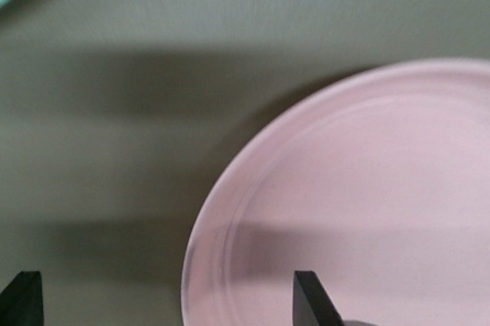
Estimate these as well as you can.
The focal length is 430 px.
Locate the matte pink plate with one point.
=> <390, 225>
